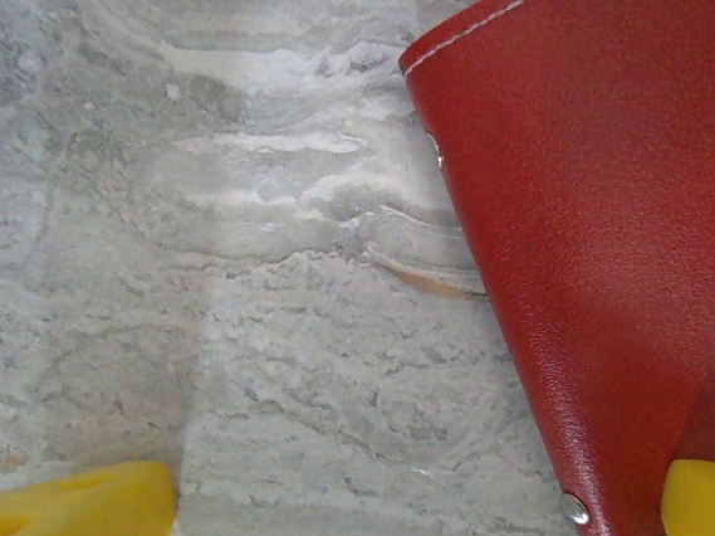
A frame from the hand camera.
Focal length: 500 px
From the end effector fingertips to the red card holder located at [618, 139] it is 7.1 centimetres.
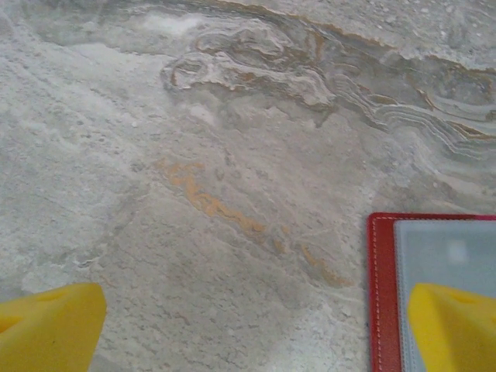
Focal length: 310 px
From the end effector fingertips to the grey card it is 12.5 centimetres.
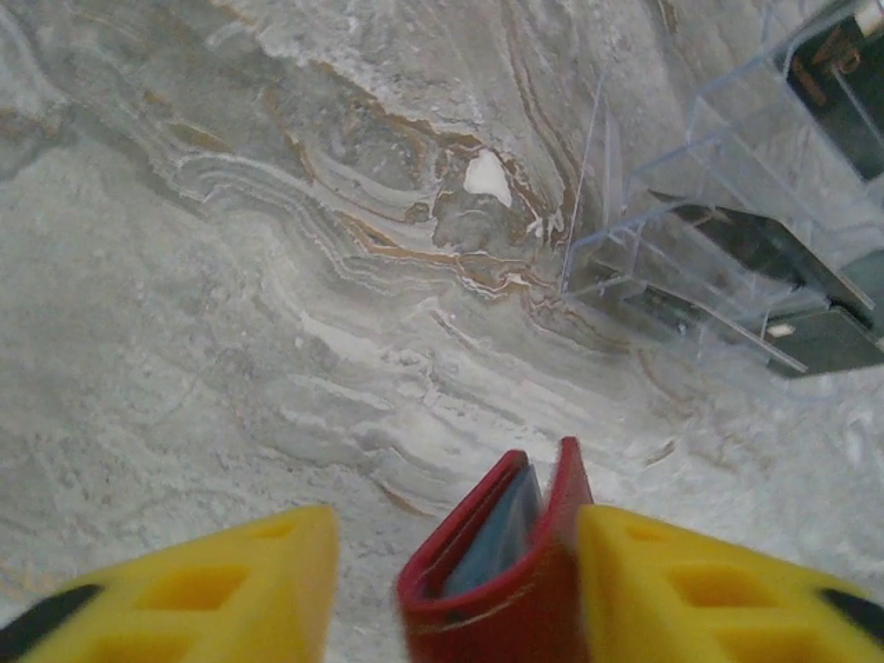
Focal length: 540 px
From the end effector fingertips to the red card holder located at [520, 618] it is 1.8 centimetres.
